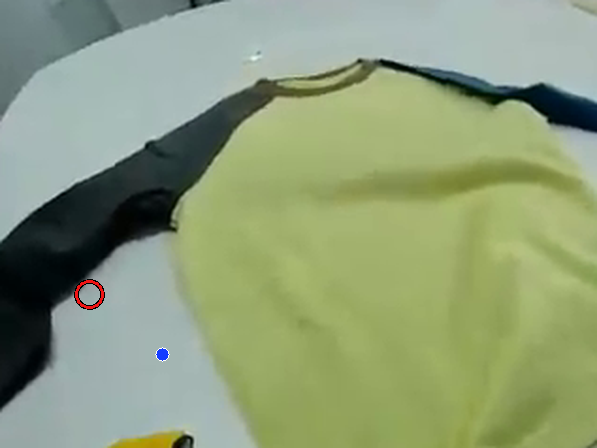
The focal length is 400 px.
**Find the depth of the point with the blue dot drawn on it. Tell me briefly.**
195 mm, roughly.

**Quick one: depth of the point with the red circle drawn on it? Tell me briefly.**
Somewhere near 235 mm.

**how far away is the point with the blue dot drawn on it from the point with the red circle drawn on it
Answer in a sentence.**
I get 81 mm.

